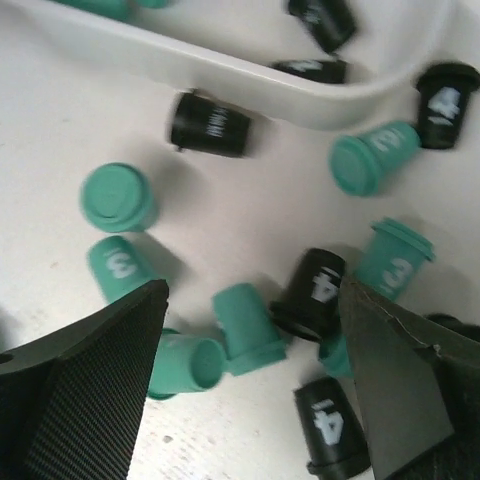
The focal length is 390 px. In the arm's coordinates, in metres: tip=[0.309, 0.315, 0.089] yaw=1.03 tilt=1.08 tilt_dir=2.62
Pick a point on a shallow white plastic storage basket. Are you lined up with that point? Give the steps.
Shallow white plastic storage basket: pixel (224, 34)
Going straight down, the gripper lands at: (247, 299)
Offset right in the image ≈ -0.015 m
Offset up in the image ≈ 0.171 m
Image right, in the arm's axes = (cos(yaw), sin(yaw)) = (cos(1.03), sin(1.03)) = (0.515, 0.857)
Image up, in the arm's axes = (-sin(yaw), cos(yaw)) = (-0.857, 0.515)
Move = offset right * image right + offset up * image up = -0.015 * (0.515, 0.857) + 0.171 * (-0.857, 0.515) = (-0.154, 0.075) m
New position = tip + move = (0.309, 0.315) + (-0.154, 0.075) = (0.155, 0.390) m
Distance to move = sqrt((-0.154)^2 + 0.075^2) = 0.171 m
Lined up (within 0.02 m)? 0.171 >= 0.02, so no
